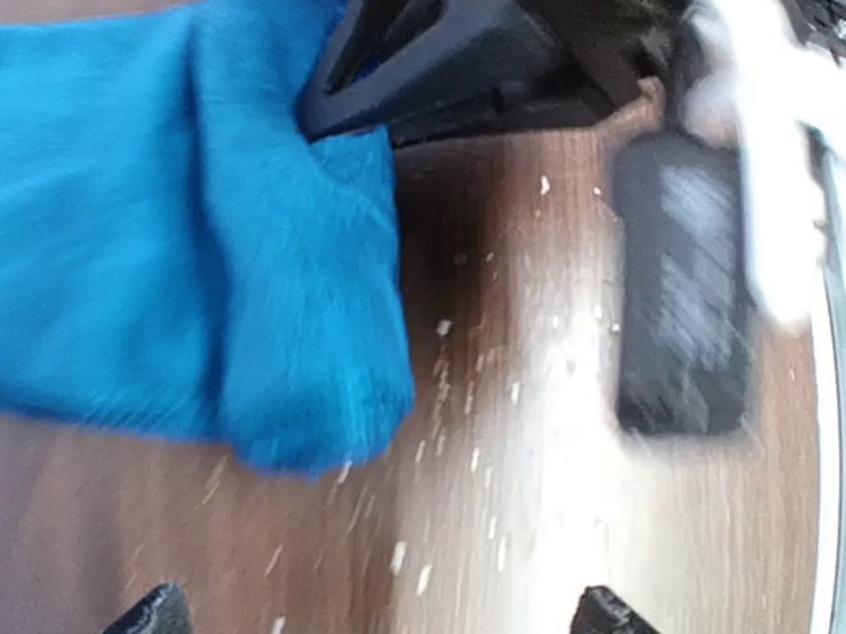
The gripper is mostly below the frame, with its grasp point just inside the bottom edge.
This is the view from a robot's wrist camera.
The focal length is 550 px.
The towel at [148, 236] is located 130 mm from the end effector's fingertips.
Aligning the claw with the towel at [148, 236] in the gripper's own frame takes 73 mm to the left and 48 mm up.
